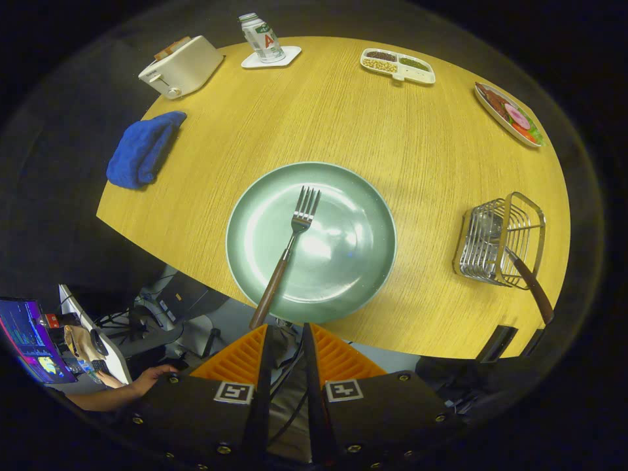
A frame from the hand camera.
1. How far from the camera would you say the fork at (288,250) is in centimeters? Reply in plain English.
Looks like 26.1cm.
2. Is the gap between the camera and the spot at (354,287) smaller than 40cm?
Yes.
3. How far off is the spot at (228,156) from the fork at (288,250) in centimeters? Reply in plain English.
Close to 20.4cm.
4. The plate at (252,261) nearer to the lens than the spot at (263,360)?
No.
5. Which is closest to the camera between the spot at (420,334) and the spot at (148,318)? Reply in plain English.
Going with the spot at (420,334).
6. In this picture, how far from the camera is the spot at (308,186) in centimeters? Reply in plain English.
Its depth is about 27.3cm.
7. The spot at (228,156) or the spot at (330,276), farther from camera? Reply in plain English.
I think the spot at (228,156).
